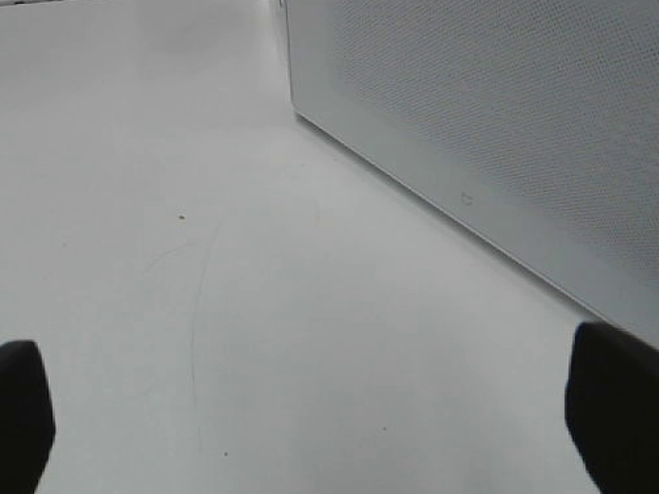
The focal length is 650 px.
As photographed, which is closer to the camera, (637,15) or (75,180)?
(637,15)

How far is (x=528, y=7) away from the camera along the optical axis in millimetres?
304

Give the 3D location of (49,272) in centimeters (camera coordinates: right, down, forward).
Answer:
(-19.3, 1.8, 44.3)

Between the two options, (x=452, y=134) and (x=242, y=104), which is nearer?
(x=452, y=134)

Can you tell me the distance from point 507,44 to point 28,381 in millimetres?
285

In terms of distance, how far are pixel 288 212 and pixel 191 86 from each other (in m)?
0.178

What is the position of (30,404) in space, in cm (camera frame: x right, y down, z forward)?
(-5.2, 2.7, 11.2)

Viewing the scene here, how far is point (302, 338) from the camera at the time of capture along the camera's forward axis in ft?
1.323

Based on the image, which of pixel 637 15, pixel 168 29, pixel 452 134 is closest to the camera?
pixel 637 15

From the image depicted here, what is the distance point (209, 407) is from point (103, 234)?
0.163 metres

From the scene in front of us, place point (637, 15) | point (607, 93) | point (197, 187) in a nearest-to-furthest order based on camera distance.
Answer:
point (637, 15), point (607, 93), point (197, 187)

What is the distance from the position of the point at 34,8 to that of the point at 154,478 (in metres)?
0.524

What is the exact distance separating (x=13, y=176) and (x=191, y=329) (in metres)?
0.214

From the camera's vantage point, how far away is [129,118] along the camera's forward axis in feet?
1.780

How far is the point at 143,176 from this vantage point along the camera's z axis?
0.498m

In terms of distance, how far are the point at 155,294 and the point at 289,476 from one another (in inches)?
5.97

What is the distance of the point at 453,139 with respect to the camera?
0.399m

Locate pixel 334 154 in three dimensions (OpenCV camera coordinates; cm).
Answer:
(0.4, -7.2, 50.4)

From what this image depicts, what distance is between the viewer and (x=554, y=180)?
13.93 inches

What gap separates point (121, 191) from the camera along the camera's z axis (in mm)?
490

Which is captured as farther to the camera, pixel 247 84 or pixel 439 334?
pixel 247 84

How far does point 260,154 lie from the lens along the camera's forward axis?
1.666 feet

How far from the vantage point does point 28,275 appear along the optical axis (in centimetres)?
44.2
